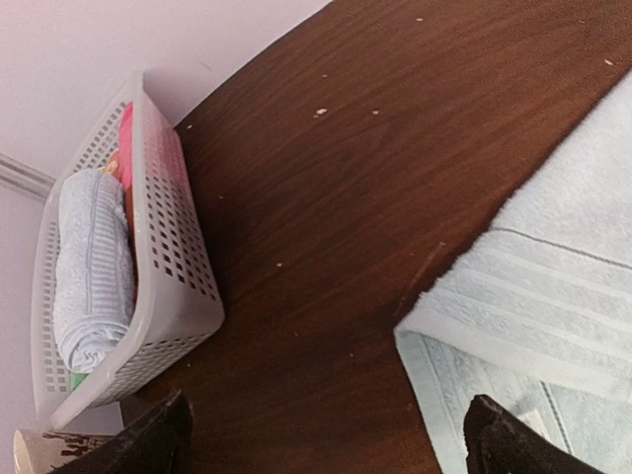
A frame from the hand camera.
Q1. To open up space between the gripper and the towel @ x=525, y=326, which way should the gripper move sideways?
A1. left

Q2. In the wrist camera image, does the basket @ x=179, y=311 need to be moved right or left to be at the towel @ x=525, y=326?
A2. right

